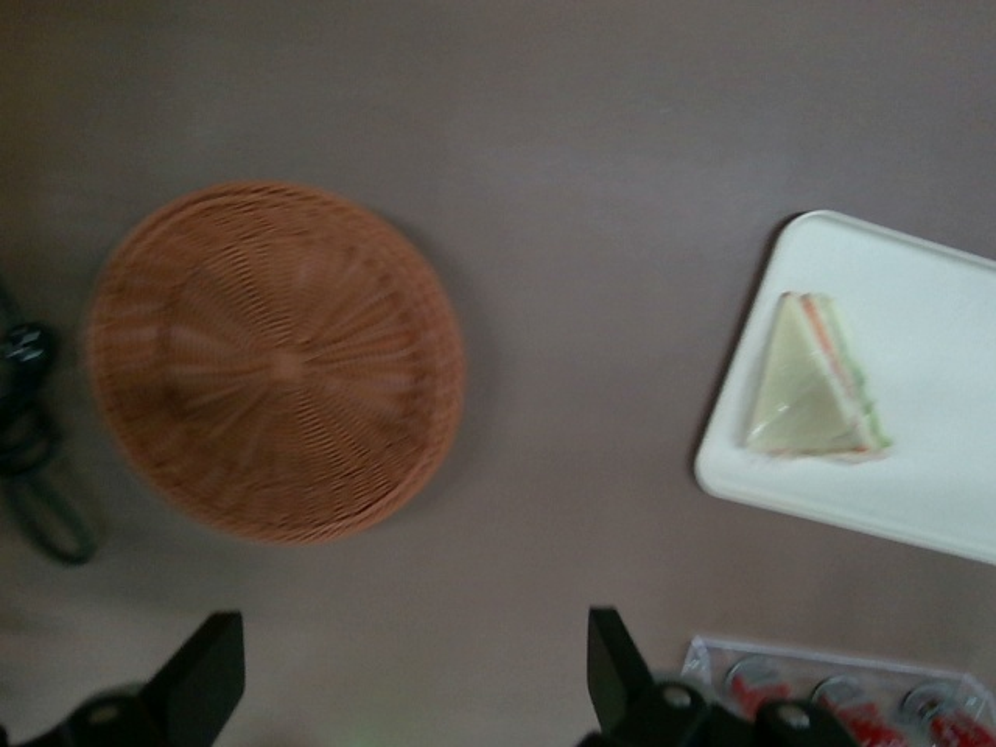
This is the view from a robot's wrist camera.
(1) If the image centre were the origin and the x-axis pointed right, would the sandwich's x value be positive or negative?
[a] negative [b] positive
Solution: [b]
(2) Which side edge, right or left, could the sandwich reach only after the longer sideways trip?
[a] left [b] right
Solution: [a]
